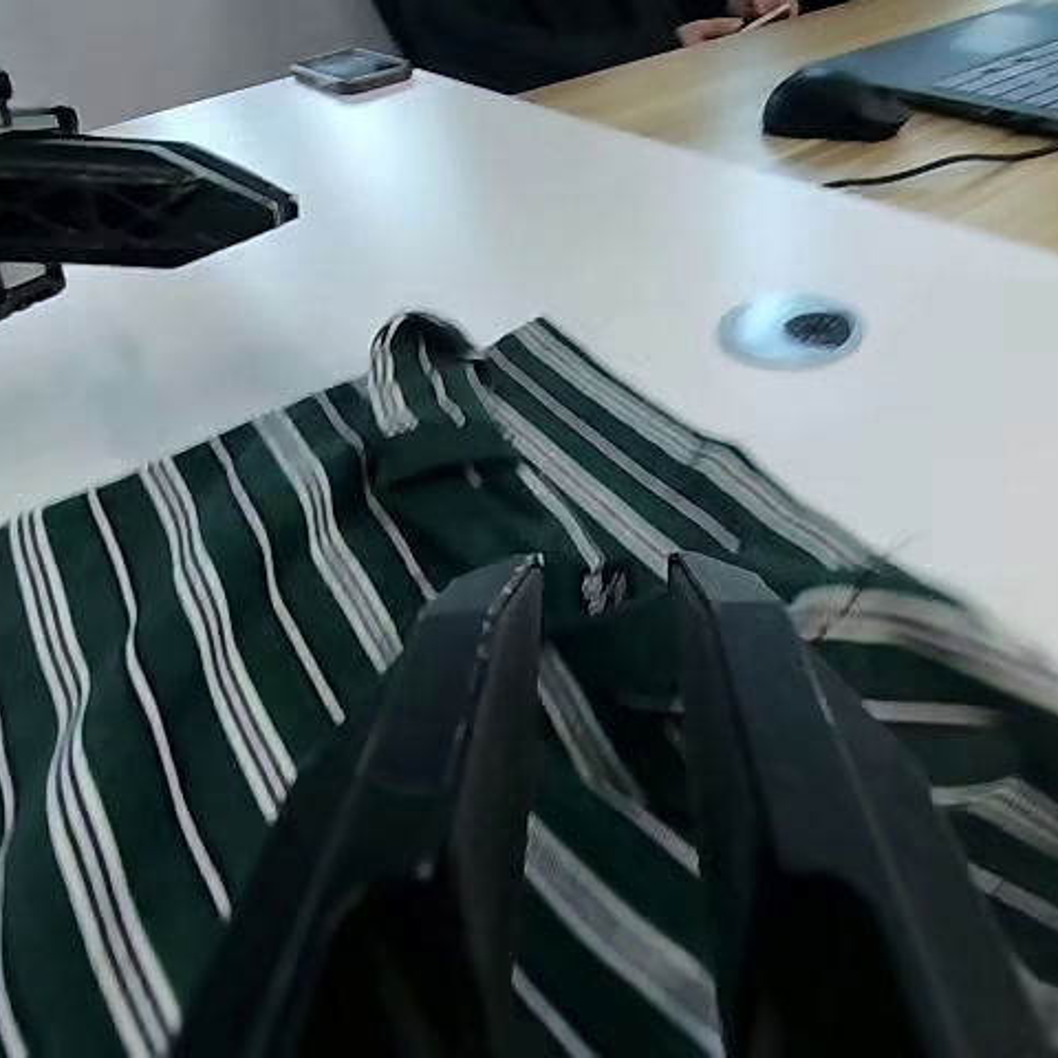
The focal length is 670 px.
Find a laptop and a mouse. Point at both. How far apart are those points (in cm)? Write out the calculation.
Laptop: pixel (1028, 67), depth ≈ 50.2 cm
Mouse: pixel (816, 104), depth ≈ 46.3 cm
Gap in the image plane ≈ 18.6 cm
Depth gap = 50.2 − 46.3 = 3.9 cm
Straight-line distance = √(gap in the image plane² + depth gap²) = √(18.6² + 3.9²) = 19.0 cm
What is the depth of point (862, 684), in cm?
16.2
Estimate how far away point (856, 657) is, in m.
0.168
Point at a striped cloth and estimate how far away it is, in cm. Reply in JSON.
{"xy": [166, 638], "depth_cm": 19.6}
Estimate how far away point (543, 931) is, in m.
0.137
